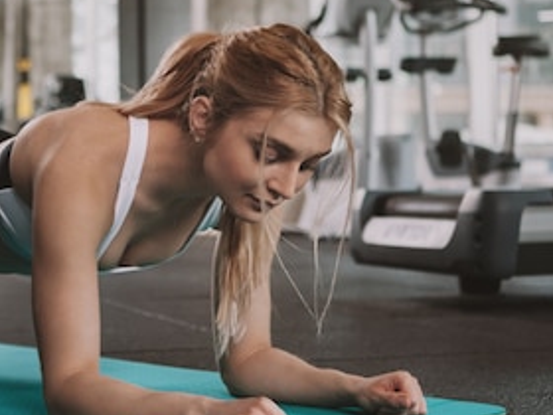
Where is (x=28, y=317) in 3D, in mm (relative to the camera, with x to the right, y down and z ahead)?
(-757, 336, 3943)

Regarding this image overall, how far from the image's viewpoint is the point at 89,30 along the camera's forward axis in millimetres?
10472

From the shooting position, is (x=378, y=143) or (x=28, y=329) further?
(x=378, y=143)

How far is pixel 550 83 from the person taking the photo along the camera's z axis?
8.02 m

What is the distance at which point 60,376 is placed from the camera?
1834 millimetres

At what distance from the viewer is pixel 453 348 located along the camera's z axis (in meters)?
3.14

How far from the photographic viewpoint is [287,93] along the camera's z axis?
5.71 ft

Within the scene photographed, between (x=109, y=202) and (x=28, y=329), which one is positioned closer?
(x=109, y=202)

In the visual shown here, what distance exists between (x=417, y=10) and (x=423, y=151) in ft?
3.14

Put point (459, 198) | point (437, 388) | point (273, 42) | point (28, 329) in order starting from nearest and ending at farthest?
point (273, 42)
point (437, 388)
point (28, 329)
point (459, 198)

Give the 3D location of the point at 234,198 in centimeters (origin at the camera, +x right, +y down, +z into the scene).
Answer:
(-6, -1, 183)

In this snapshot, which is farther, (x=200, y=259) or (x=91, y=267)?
(x=200, y=259)

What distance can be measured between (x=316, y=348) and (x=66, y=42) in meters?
7.60

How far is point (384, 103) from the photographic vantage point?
9.95m

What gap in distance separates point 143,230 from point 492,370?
99cm

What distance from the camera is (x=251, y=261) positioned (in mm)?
2037

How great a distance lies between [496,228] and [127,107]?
2.31m

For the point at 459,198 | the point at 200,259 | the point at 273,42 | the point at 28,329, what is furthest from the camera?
the point at 200,259

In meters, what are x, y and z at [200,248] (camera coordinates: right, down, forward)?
(-0.48, 0.25, 8.15)

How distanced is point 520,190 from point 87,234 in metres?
2.53

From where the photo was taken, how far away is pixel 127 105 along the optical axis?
78.2 inches

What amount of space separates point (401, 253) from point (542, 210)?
552 mm

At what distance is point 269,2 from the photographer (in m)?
10.8
